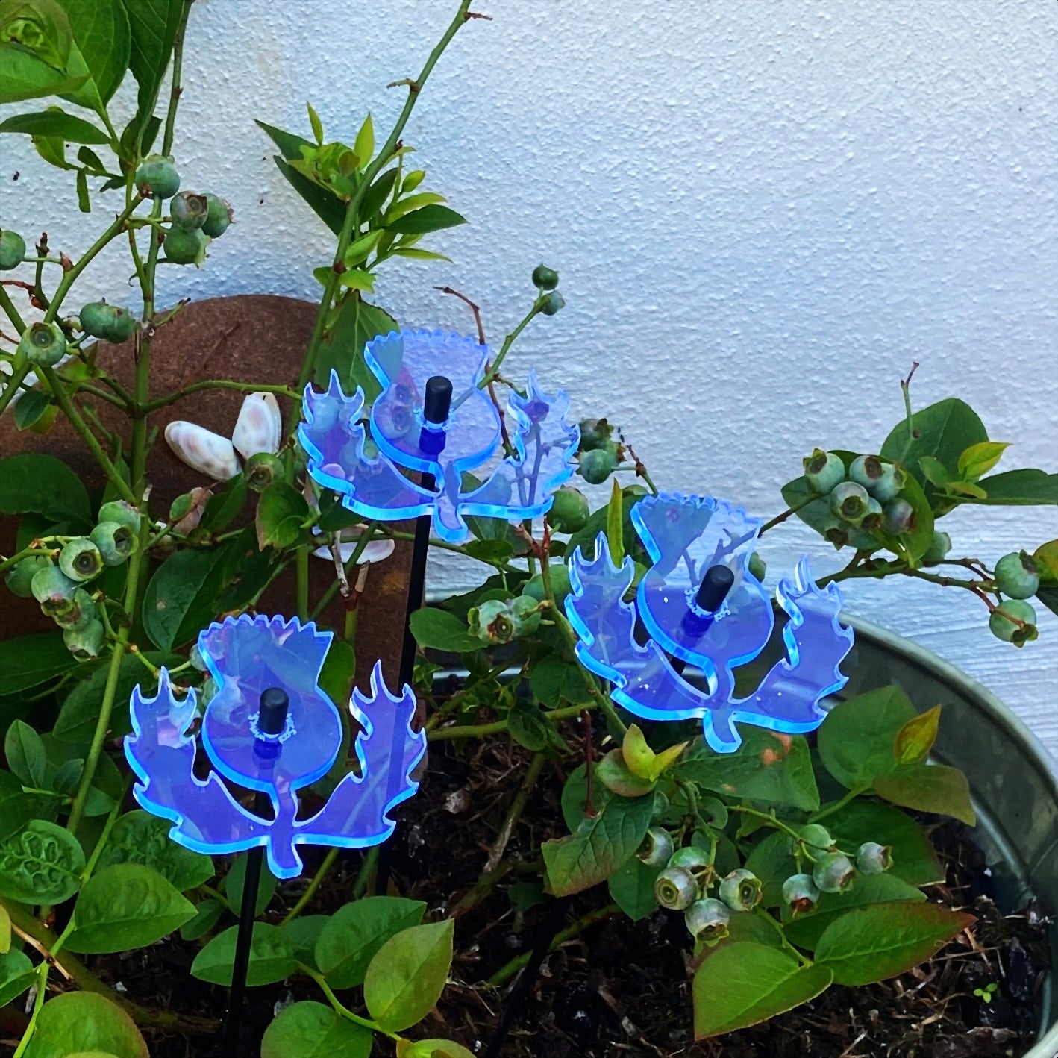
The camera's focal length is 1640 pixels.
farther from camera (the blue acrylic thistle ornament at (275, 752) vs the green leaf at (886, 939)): The green leaf.
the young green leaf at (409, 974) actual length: 3.3 cm.
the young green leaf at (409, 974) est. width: 2.0 cm.
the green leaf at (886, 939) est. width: 2.1 cm.
